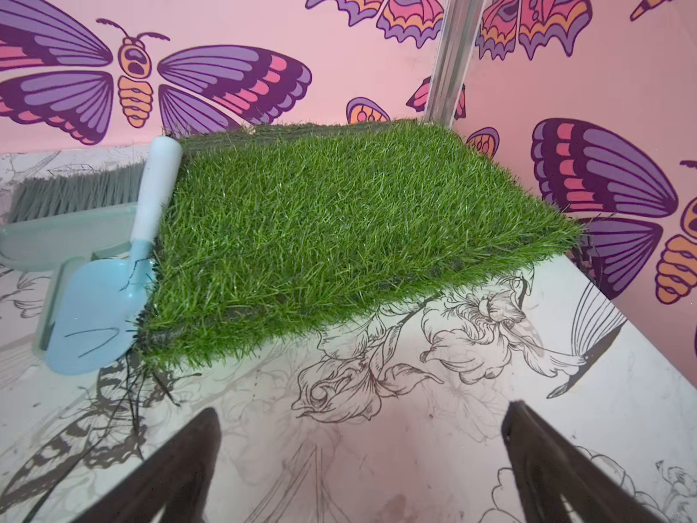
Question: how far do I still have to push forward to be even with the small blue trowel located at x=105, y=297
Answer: 10.4 cm

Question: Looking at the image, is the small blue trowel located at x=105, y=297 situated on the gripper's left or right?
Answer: Left

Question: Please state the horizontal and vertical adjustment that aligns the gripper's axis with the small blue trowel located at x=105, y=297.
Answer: Left: 17.7 cm; down: 2.5 cm

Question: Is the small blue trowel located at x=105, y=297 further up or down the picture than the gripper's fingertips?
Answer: Up

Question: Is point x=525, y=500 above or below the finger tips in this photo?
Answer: Below

